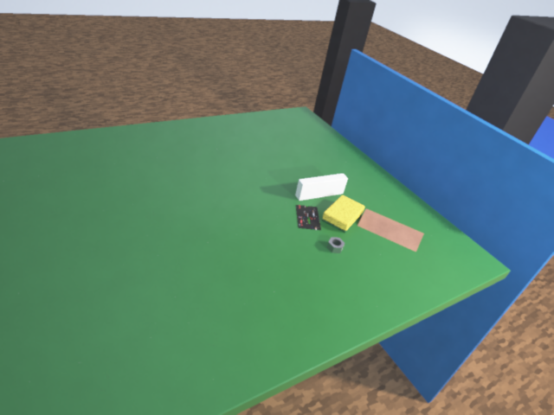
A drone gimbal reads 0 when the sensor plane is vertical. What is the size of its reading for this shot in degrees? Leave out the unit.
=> 38
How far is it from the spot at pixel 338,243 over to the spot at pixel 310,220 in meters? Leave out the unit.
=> 0.093
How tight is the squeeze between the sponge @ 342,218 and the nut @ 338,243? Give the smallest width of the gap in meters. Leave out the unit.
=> 0.043
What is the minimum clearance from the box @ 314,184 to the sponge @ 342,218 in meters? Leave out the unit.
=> 0.032
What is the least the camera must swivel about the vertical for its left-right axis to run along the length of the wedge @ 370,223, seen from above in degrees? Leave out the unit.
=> 28
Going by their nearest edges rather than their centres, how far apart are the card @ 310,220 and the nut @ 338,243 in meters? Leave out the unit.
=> 0.042
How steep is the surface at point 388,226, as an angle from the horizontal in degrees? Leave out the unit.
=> 29
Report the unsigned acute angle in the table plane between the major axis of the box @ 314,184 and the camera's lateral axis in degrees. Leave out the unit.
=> 25
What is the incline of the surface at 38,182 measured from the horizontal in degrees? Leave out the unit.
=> 0
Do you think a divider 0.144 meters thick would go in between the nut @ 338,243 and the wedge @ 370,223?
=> No.
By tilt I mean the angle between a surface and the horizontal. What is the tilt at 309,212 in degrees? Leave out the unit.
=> 0
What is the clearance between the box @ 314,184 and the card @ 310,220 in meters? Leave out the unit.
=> 0.018
